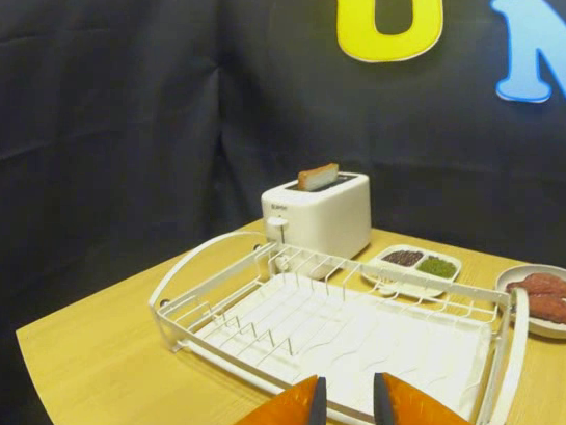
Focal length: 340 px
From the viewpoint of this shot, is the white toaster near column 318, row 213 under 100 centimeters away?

yes

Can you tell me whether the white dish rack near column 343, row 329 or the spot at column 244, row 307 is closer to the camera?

the white dish rack near column 343, row 329

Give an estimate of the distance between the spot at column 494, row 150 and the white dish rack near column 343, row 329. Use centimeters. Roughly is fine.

52 centimeters

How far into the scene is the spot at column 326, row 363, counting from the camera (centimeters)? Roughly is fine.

38 centimeters

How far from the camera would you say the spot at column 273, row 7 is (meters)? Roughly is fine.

0.87 meters

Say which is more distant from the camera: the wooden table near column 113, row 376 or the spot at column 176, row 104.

the spot at column 176, row 104

